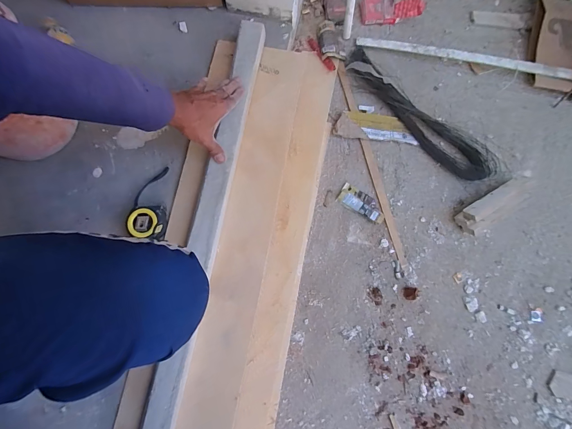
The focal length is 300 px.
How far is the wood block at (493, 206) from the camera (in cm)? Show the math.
Endpoints: (460, 227), (533, 181)
Real span ≈ 19.9 cm
Span in the image = √((533 − 460)² + (227 − 181)²) = 86 px
Distance from the camera = focal length × real span / span in the image = 300 × 19.9 / 86 = 69.4 cm
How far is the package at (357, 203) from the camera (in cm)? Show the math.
Endpoints: (339, 192), (383, 218)
Real span ≈ 12.2 cm
Span in the image = √((383 − 339)² + (218 − 192)²) = 51 px
Distance from the camera = focal length × real span / span in the image = 300 × 12.2 / 51 = 71.8 cm
